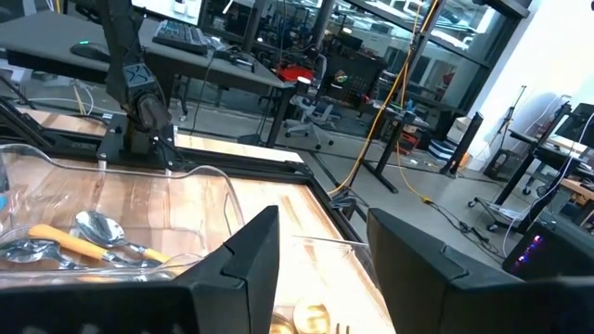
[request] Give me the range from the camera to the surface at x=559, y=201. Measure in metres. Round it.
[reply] 2.50
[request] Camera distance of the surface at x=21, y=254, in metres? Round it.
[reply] 0.32
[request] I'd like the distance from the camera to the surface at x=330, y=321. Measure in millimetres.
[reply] 372
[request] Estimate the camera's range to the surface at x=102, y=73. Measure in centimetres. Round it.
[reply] 80
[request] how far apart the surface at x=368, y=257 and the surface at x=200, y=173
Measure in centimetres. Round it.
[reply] 36
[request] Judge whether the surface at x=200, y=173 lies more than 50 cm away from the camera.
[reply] Yes.
